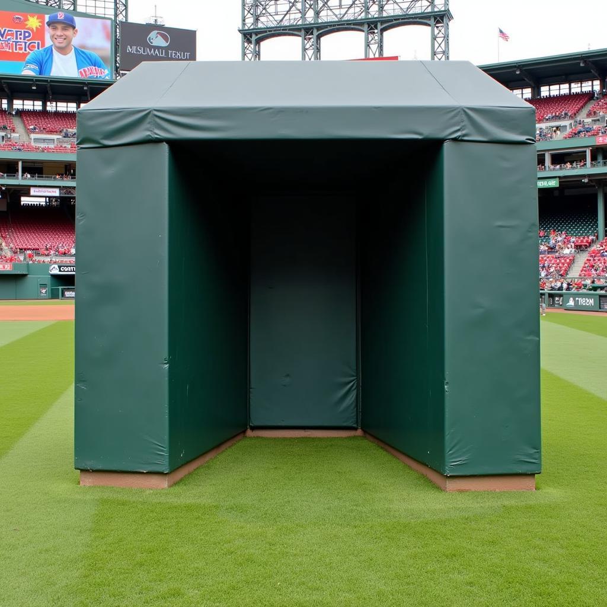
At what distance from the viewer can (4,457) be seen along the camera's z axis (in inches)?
247

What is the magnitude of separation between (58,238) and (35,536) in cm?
4898

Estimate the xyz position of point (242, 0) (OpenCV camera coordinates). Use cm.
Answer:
(-484, -2389, 4941)

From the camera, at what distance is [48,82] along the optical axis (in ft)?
170

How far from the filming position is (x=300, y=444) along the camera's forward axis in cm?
700

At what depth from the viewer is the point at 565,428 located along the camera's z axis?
763 cm

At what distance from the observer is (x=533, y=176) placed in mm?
5277

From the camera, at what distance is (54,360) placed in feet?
45.3

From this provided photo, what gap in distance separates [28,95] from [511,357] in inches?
2340

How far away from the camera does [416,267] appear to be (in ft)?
18.8

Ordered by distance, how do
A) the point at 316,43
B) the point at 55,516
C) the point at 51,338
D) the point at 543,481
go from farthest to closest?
the point at 316,43 > the point at 51,338 > the point at 543,481 > the point at 55,516

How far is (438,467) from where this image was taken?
205 inches

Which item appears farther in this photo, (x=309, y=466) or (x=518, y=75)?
(x=518, y=75)

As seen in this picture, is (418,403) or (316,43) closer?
(418,403)

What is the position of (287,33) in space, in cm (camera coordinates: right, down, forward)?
(-127, -2099, 4866)

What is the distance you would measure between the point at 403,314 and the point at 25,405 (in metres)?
5.95

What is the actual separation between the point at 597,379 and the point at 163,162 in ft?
29.7

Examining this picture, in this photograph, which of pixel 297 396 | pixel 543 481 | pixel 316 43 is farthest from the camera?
pixel 316 43

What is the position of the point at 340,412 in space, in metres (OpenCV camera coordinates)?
(0.44, 1.29, 7.45)

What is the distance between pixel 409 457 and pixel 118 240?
3.31 m

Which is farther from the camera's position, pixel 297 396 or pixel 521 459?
pixel 297 396

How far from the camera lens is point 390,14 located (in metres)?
46.5

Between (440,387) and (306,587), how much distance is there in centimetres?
222
